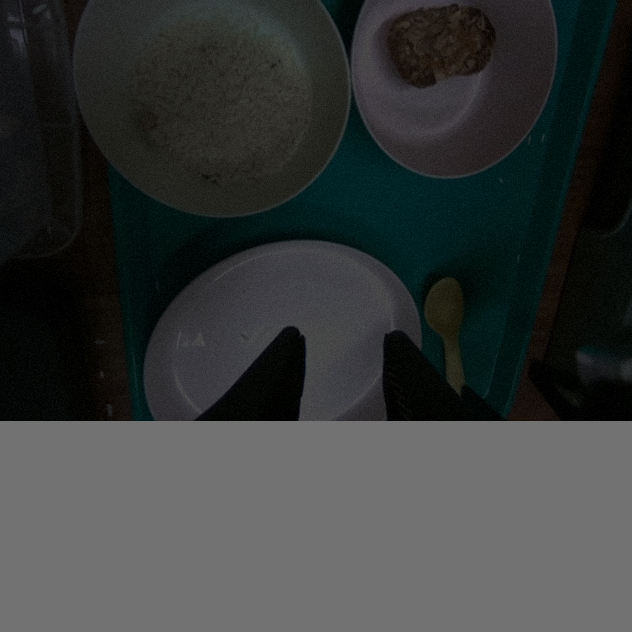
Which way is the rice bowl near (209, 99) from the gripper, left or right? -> left
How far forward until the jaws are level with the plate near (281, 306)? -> 0.134 meters
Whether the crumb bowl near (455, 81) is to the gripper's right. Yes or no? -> yes
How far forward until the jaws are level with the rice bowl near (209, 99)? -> 0.131 meters
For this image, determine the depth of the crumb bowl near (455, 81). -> 0.242 meters
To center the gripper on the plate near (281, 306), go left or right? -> left
